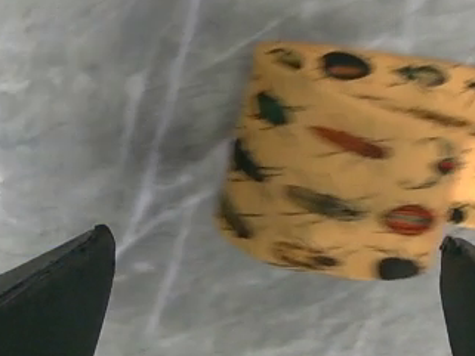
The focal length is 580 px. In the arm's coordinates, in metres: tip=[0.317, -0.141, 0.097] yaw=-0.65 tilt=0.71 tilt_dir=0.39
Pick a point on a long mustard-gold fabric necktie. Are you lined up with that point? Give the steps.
Long mustard-gold fabric necktie: at (364, 148)
Where the gripper would land if it went straight down: (194, 162)
Gap right in the image ≈ 0.041 m
Gap up in the image ≈ 0.016 m
Image right, in the arm's axes = (cos(yaw), sin(yaw)) = (cos(-0.65), sin(-0.65)) = (0.796, -0.605)
Image up, in the arm's axes = (-sin(yaw), cos(yaw)) = (0.605, 0.796)
Move = gap right * image right + gap up * image up = 0.041 * (0.796, -0.605) + 0.016 * (0.605, 0.796) = (0.042, -0.012) m
Goal = tip + move = (0.317, -0.141) + (0.042, -0.012) = (0.359, -0.153) m
Distance to move = sqrt(0.042^2 + (-0.012)^2) = 0.044 m
Lined up (within 0.02 m)? 0.044 >= 0.02, so no
